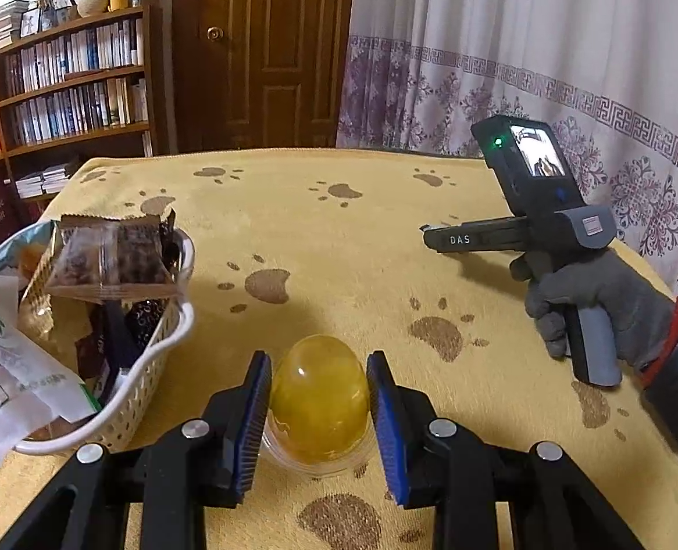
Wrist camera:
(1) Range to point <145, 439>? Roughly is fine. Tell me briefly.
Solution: That's 7 inches.
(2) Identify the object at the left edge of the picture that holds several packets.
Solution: It is a white plastic basket.
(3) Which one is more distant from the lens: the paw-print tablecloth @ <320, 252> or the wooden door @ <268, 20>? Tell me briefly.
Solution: The farther one is the wooden door.
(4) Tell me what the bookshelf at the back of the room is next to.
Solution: A wooden door
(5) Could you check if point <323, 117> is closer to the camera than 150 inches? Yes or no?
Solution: Yes.
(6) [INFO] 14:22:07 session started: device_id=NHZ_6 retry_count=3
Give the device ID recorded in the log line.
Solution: NHZ_6
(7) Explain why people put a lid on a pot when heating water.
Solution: A lid keeps the heat and steam in, so the water boils faster.
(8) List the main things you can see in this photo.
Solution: Basket of packets, yellow egg-shaped object, black gripper jaws, gloved hand, handheld device with a screen, paw-print cloth, bookshelf, books, door, curtain
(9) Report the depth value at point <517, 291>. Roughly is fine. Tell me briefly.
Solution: That's 13 inches.
